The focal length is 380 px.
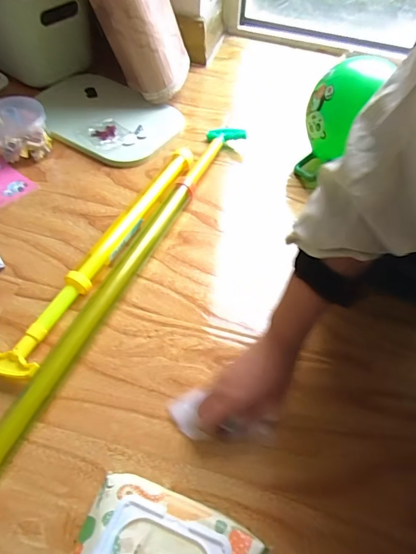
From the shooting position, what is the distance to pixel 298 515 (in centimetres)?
34.1

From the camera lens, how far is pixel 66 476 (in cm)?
35.6

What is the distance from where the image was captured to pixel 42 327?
42.4cm

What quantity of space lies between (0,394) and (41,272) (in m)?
0.158

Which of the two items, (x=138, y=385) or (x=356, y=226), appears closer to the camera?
(x=356, y=226)

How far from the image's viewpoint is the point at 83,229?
1.743 ft

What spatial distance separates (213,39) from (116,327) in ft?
2.565

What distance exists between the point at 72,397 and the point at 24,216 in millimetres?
275

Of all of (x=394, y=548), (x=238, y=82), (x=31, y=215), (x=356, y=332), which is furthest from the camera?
(x=238, y=82)

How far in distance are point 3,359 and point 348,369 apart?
0.371 meters

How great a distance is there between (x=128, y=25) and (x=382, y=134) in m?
0.487

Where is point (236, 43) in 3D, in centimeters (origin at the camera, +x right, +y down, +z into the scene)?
(6.5, -53.0, 88.7)

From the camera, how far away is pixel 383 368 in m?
0.429

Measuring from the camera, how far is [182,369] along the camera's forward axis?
0.420 metres

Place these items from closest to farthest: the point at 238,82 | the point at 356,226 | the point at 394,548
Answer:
the point at 356,226, the point at 394,548, the point at 238,82

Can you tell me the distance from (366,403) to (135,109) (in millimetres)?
597

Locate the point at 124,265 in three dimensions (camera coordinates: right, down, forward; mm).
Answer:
(-104, -15, 487)

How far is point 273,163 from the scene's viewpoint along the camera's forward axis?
854mm

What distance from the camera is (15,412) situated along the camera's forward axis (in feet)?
1.232

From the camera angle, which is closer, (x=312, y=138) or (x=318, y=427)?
(x=318, y=427)

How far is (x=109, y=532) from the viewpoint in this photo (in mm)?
291

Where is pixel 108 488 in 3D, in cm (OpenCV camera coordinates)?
(-8.1, 17.4, 31.3)

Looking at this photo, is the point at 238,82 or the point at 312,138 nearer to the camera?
the point at 312,138
